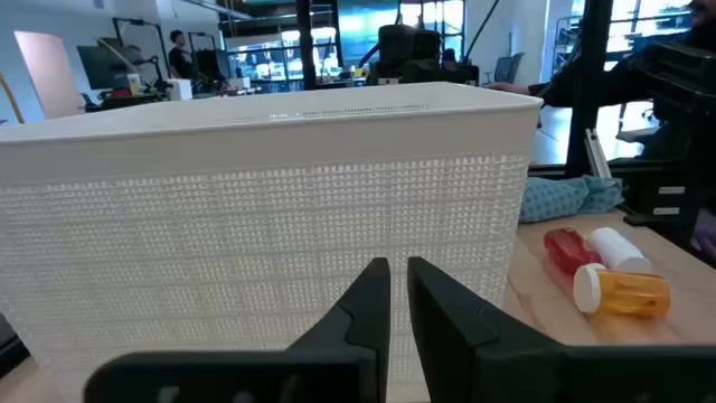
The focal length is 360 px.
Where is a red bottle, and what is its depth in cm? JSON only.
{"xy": [573, 253], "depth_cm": 41.5}
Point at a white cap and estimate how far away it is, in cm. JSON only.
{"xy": [587, 289], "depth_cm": 35.6}
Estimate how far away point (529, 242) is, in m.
0.50
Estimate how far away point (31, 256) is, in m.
0.19
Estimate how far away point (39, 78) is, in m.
3.55
